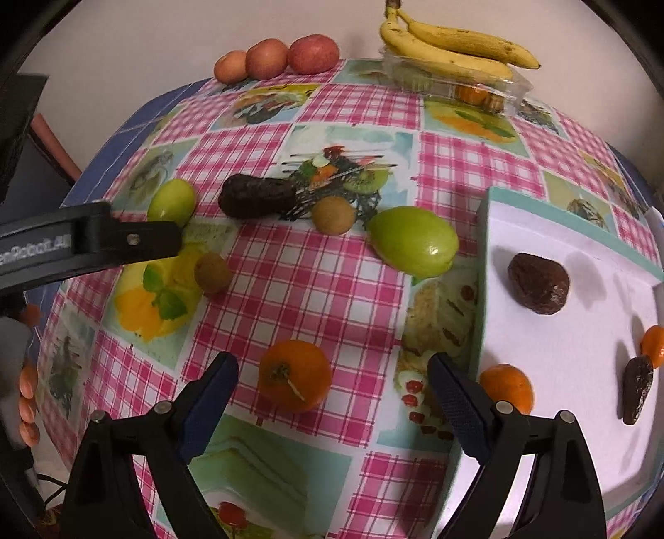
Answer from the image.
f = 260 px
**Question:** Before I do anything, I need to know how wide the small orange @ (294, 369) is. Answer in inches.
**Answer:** 1.4 in, roughly.

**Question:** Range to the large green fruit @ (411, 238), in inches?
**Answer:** Looks like 4.9 in.

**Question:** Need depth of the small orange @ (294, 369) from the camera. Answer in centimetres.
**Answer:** Depth: 10.8 cm.

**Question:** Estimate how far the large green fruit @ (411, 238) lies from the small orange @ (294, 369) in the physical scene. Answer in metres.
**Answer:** Around 0.086 m.

